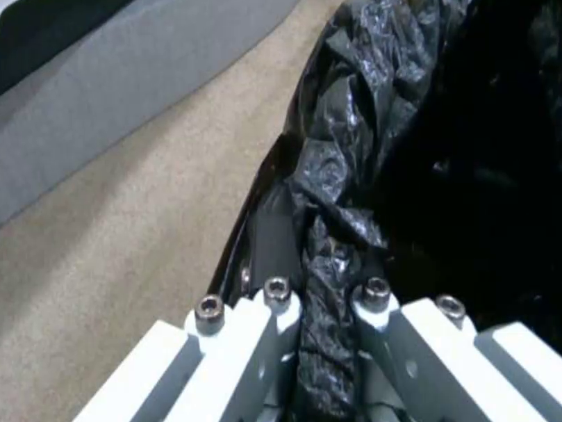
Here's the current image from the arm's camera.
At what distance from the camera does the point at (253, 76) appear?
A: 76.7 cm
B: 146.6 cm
A
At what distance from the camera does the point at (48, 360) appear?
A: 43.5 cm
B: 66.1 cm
A
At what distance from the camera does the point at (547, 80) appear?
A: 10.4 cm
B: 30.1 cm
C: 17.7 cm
C
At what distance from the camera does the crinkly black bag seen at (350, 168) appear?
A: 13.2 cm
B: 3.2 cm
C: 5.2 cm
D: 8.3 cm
A
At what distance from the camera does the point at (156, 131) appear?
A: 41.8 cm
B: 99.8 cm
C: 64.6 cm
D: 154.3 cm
C
